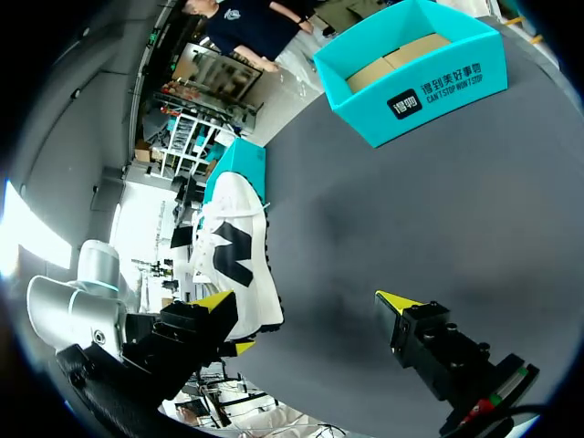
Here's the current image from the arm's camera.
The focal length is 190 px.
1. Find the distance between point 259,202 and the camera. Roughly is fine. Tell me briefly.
About 30 cm.
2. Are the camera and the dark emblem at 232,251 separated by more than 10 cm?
Yep
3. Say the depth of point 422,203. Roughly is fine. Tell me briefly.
28 cm.
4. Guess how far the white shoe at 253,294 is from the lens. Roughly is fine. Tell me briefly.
Depth: 26 cm.
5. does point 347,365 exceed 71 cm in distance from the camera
Nope
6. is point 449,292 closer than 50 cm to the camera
Yep
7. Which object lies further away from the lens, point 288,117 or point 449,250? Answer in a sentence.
It would be point 288,117.
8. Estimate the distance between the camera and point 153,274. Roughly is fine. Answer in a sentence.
The depth is 133 cm.
